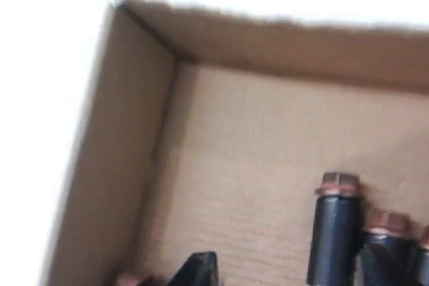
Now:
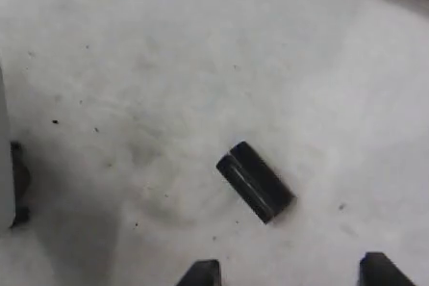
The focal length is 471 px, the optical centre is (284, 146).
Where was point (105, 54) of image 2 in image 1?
out of view
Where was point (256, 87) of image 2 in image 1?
out of view
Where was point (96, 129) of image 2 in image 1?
out of view
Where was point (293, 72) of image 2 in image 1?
out of view
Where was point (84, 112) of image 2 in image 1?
out of view
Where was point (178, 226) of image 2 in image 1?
out of view
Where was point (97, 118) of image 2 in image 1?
out of view
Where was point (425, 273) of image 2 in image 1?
out of view
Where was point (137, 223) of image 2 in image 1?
out of view
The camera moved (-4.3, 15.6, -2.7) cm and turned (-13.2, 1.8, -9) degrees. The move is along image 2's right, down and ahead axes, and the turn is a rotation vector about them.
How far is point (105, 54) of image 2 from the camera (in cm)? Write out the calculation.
Same point in image 1: out of view, so can't triangulate
Estimated depth ≈ 23.1 cm
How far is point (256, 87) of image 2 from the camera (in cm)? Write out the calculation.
Same point in image 1: out of view, so can't triangulate
Estimated depth ≈ 22.2 cm
